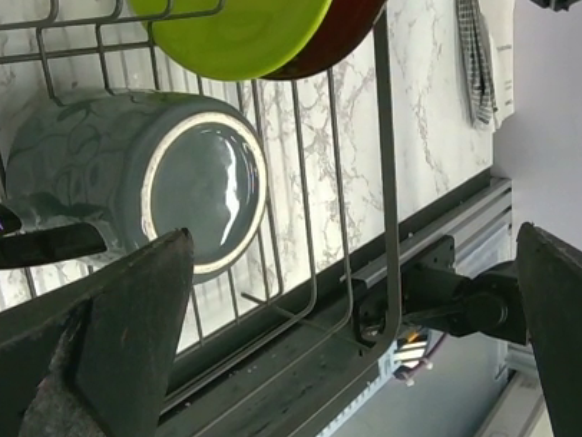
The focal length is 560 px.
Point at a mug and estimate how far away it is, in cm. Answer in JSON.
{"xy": [136, 182], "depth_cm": 21.6}
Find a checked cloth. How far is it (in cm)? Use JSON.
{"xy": [472, 40], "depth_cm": 64.8}
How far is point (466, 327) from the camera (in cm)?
54.6
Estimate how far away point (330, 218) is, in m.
0.498
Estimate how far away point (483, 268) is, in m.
0.787
